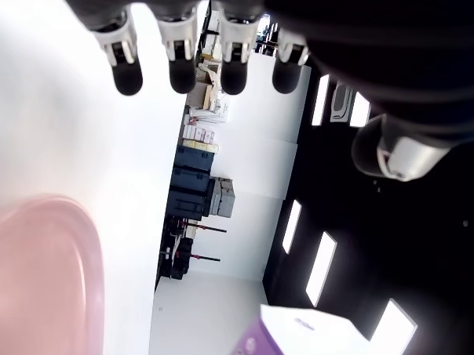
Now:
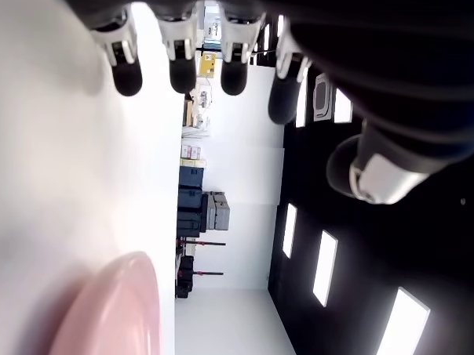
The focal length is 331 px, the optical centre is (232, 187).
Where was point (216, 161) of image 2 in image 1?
[229, 148]
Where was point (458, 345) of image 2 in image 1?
out of view
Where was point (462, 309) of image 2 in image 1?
[449, 331]
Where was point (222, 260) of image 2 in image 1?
[221, 247]
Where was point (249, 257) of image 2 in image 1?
[248, 247]
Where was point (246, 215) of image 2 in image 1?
[250, 205]
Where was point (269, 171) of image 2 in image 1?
[279, 164]
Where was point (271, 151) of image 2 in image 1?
[285, 145]
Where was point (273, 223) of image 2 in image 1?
[276, 217]
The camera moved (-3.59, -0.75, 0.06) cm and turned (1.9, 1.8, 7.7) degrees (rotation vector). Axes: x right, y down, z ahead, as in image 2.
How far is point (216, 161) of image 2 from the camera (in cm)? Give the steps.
Same point in image 1: (229, 148)
Lens distortion: small
Corrected for the turn = (229, 148) rotated by (-1.9, -1.8, -7.7) degrees = (214, 160)
Parallax in x = 214 - 216 = -2 px, too small to triangulate
Depth by eye ~ 385.5 cm
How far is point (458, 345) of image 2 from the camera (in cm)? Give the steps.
Same point in image 1: out of view, so can't triangulate
Depth by eye ~ 138.2 cm
